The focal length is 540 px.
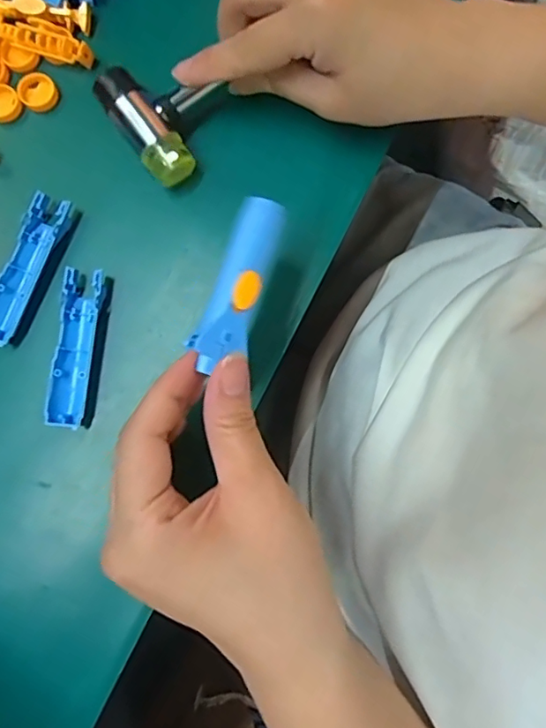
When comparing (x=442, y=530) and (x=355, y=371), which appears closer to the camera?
(x=442, y=530)

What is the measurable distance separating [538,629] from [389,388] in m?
0.163

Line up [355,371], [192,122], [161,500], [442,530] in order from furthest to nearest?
[355,371]
[192,122]
[442,530]
[161,500]

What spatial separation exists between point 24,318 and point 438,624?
24.8cm

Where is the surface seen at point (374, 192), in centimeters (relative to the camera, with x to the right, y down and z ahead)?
(8.4, -14.1, 43.2)

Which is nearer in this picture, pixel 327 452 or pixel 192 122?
pixel 192 122

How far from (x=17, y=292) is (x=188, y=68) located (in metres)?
0.144

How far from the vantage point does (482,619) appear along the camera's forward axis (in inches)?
8.59

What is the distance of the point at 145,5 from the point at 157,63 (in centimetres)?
3.4

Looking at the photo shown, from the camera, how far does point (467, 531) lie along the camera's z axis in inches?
9.36

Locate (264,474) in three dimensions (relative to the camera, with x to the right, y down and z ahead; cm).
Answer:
(-0.3, 4.3, 21.7)

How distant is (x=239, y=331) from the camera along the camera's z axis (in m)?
0.226

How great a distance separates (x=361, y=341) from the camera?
36.3 centimetres

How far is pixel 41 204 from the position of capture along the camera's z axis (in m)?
0.284

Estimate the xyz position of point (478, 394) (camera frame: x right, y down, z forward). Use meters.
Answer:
(0.102, 0.015, 0.263)

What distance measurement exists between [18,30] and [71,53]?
0.096 ft

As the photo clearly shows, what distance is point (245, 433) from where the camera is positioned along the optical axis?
0.222m

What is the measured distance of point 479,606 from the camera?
22.0 centimetres

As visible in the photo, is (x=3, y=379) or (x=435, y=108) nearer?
(x=435, y=108)

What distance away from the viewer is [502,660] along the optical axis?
0.690ft

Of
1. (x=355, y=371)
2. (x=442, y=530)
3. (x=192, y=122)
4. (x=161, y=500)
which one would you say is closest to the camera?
(x=161, y=500)

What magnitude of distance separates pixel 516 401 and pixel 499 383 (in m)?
0.016

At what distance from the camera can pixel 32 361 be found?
0.320 metres
